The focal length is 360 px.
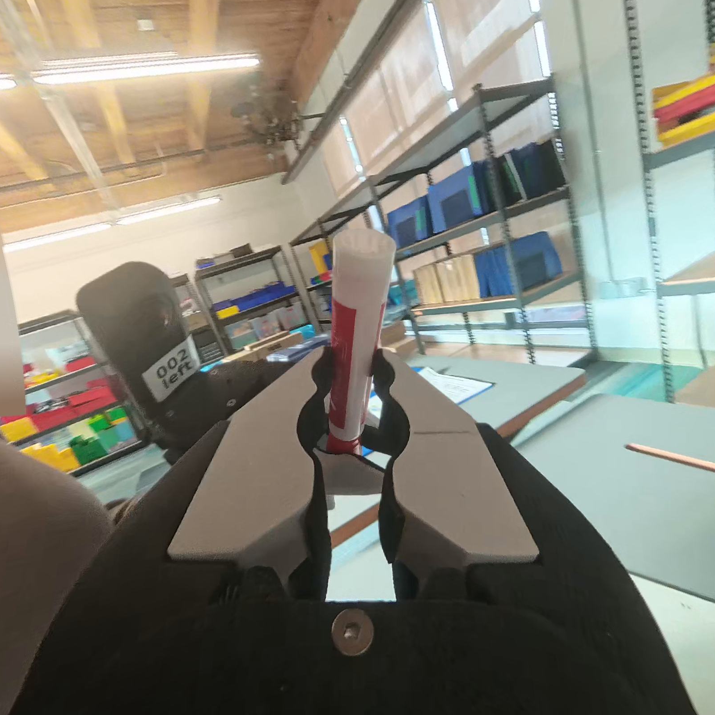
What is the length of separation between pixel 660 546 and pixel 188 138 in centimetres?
597.3

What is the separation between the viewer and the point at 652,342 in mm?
2289

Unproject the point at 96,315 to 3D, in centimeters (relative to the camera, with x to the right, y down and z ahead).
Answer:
(-12.6, -1.9, 17.5)

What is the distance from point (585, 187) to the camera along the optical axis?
7.623 feet

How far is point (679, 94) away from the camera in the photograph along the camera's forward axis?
1.394 metres

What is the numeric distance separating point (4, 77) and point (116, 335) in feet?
8.274

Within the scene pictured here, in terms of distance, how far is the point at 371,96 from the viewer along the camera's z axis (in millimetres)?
3674

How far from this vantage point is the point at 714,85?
1.311m

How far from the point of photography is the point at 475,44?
2.627m

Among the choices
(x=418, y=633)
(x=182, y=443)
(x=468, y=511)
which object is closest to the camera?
(x=418, y=633)

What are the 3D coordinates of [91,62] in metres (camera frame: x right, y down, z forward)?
(-1.322, -1.451, 1.901)

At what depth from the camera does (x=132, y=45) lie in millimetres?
3262

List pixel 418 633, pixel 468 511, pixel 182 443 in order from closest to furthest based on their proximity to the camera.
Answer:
pixel 418 633
pixel 468 511
pixel 182 443

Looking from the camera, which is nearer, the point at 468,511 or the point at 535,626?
the point at 535,626

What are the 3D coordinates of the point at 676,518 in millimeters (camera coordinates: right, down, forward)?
(414, 213, 455)

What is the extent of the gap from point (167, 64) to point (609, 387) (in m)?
3.106

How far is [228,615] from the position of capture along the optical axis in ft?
0.162

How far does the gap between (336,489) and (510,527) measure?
11.5cm

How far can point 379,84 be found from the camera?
11.569 ft

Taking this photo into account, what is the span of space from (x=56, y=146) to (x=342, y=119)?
3200mm

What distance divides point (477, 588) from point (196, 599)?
0.152 ft
